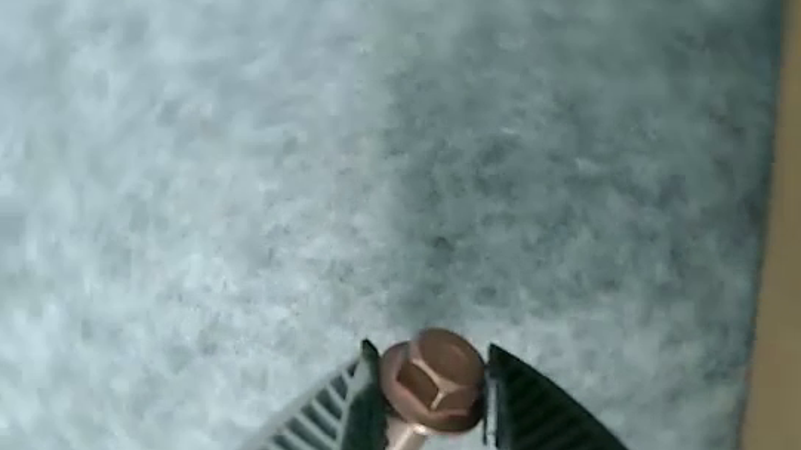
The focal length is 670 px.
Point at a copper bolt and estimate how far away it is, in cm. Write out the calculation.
Pixel: (431, 373)
Edges: (388, 419), (472, 427)
Size in the image = √((472 − 388)² + (427 − 419)²) = 84 px
Real size ≈ 1.4 cm
Depth = focal length × real size ÷ size in the image = 670 × 1.4 ÷ 84 = 11.2 cm
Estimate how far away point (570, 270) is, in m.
0.136
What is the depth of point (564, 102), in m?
0.124
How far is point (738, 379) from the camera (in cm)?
14.5
